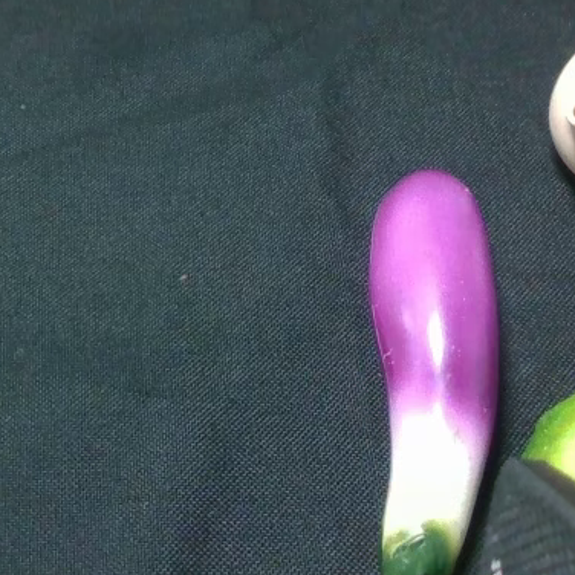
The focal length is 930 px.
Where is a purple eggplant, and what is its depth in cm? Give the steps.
Position in the image: (430, 274)
Edge pixels: (389, 405), (496, 405)
Span in pixels = 496 − 389 = 107 px
True span ≈ 4.0 cm
Depth = focal length × true span ÷ span in pixels = 930 × 4.0 ÷ 107 = 34.8 cm
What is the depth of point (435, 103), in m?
0.472
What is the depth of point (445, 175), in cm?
41.6
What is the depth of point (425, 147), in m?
0.457
